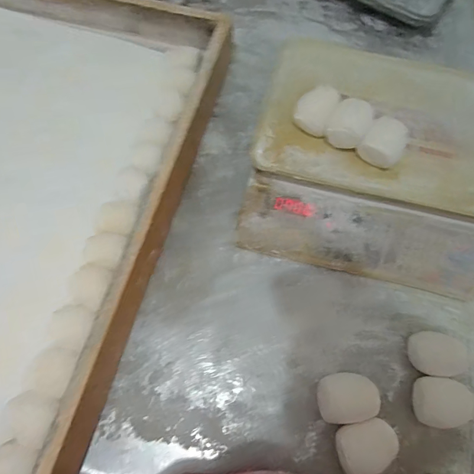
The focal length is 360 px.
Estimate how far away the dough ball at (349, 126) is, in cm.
44.5
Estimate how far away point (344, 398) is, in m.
0.416
